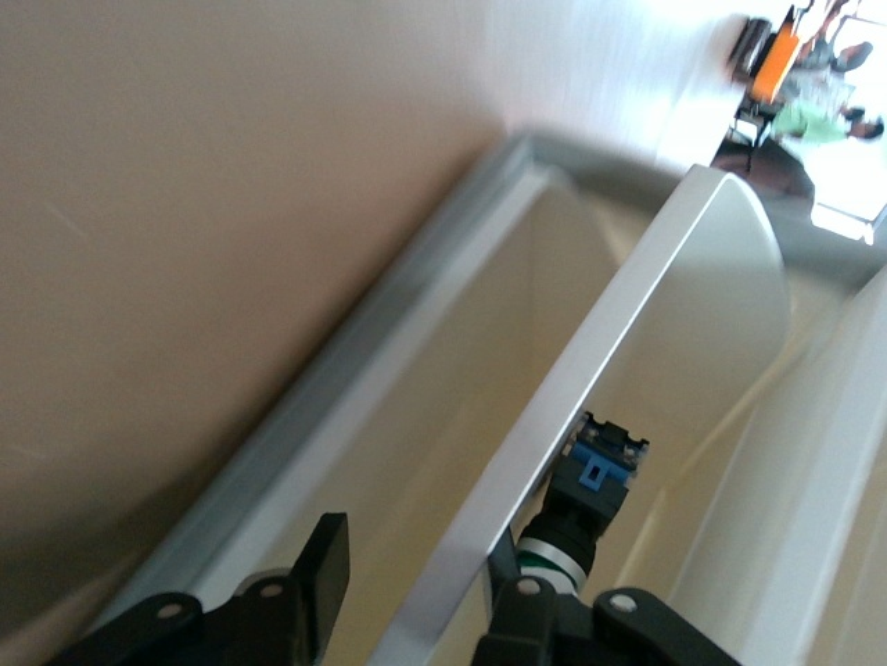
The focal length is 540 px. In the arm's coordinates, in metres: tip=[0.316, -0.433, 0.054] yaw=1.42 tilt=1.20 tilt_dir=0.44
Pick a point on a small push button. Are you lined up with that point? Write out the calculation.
Small push button: pixel (599, 473)
Going straight down, the gripper lands at: (334, 485)
Gap right in the image ≈ 0.056 m
Gap up in the image ≈ -0.010 m, after correcting for the viewing angle (in raw pixels, the point is above the landing spot)
Image right, in the arm's axes = (cos(yaw), sin(yaw)) = (cos(1.42), sin(1.42)) = (0.150, 0.989)
Image up, in the arm's axes = (-sin(yaw), cos(yaw)) = (-0.989, 0.150)
Move = gap right × image right + gap up × image up = 0.056 × (0.150, 0.989) + (-0.010) × (-0.989, 0.150) = (0.018, 0.054) m
Goal = tip + move = (0.316, -0.433) + (0.018, 0.054) = (0.334, -0.379) m
Length of the move = √(0.018² + 0.054²) = 0.057 m
Lined up (within 0.02 m)? 0.057 ≥ 0.02, so no
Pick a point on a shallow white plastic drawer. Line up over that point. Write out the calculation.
Shallow white plastic drawer: pixel (624, 319)
Going straight down, the gripper lands at: (334, 485)
Gap right in the image ≈ 0.076 m
Gap up in the image ≈ 0.046 m
Image right, in the arm's axes = (cos(yaw), sin(yaw)) = (cos(1.42), sin(1.42)) = (0.150, 0.989)
Image up, in the arm's axes = (-sin(yaw), cos(yaw)) = (-0.989, 0.150)
Move = gap right × image right + gap up × image up = 0.076 × (0.150, 0.989) + 0.046 × (-0.989, 0.150) = (-0.034, 0.082) m
Goal = tip + move = (0.316, -0.433) + (-0.034, 0.082) = (0.282, -0.351) m
Length of the move = √((-0.034)² + 0.082²) = 0.089 m
Lined up to begin with (within 0.02 m)? 0.089 ≥ 0.02, so no
